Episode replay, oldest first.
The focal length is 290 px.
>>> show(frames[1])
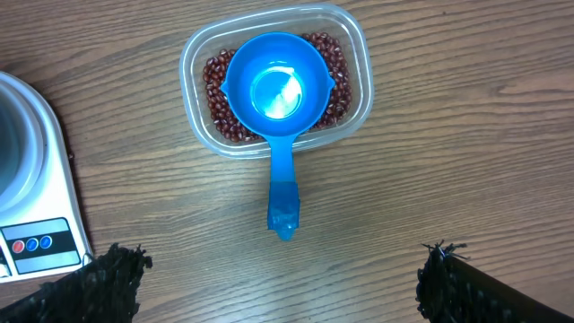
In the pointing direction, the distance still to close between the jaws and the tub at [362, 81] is 0.182 meters.
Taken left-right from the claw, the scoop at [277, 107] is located 0.008 meters left.
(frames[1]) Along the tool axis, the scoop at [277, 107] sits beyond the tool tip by 0.201 meters.
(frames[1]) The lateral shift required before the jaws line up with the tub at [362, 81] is 0.066 meters right.
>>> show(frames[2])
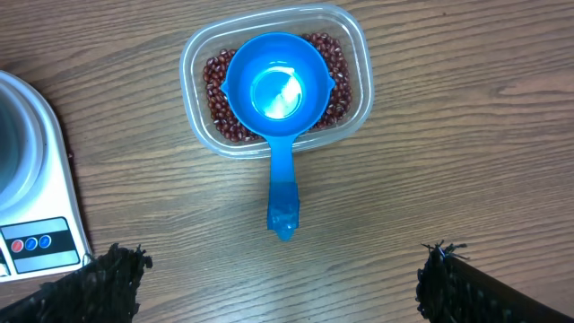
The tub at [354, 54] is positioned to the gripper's right.
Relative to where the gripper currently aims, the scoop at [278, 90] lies 0.007 meters left and 0.017 meters up.
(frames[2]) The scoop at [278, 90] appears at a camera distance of 0.275 meters.
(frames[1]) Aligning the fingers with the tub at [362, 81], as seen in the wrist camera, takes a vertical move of 0.030 meters up.
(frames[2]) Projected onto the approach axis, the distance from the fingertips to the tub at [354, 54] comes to 0.194 meters.
